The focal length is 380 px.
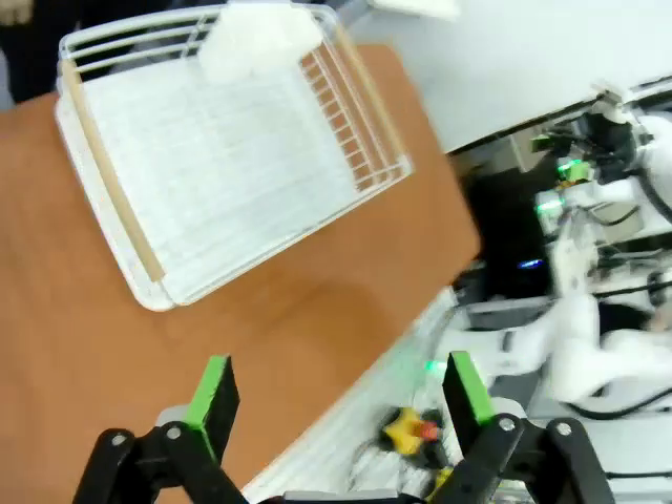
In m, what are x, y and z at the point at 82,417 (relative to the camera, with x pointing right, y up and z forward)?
(-0.284, -0.179, 0.334)

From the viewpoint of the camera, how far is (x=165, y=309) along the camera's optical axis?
1.353 ft

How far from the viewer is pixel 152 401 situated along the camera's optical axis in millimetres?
395

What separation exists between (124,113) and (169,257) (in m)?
0.20

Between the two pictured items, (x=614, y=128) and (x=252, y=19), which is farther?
(x=614, y=128)

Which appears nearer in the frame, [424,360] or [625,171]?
[625,171]

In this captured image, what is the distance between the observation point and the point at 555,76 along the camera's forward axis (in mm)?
1129

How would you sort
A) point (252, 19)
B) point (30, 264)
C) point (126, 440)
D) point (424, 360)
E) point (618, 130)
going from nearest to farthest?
point (126, 440) < point (30, 264) < point (252, 19) < point (618, 130) < point (424, 360)

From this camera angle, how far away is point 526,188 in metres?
1.62

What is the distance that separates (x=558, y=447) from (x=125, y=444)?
121mm

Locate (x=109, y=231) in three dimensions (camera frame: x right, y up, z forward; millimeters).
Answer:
(-260, 30, 385)

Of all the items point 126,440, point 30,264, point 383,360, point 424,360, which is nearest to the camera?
point 126,440

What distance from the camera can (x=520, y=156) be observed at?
60.19 inches

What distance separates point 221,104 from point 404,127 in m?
0.45

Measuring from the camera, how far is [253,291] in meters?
0.51

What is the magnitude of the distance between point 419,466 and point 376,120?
0.77 meters

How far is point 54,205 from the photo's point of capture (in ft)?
1.16

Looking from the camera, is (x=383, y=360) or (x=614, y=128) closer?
(x=614, y=128)

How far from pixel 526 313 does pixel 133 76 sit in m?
2.22

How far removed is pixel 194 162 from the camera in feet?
1.58

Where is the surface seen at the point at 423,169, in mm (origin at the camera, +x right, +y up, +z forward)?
(202, 202, 842)

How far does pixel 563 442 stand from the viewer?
3.38 inches

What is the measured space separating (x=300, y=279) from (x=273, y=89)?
0.32 metres
